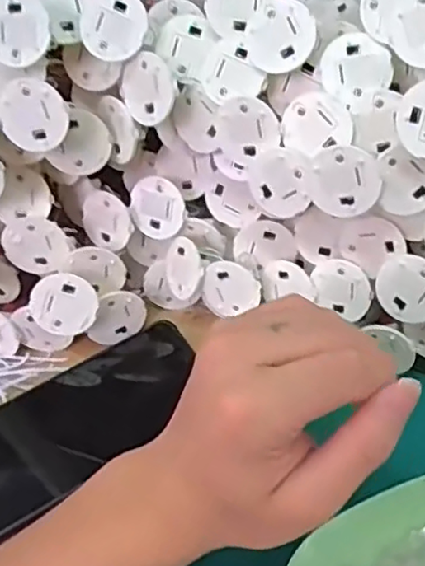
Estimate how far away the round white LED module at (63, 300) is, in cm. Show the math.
Edges: (27, 305), (98, 305)
Actual size ~ 4.3 cm
Size in pixels = 98 - 27 = 71 px
Focal length ~ 640 px
Distance from the camera = focal length * actual size / size in pixels = 640 * 4.3 / 71 = 38.8 cm
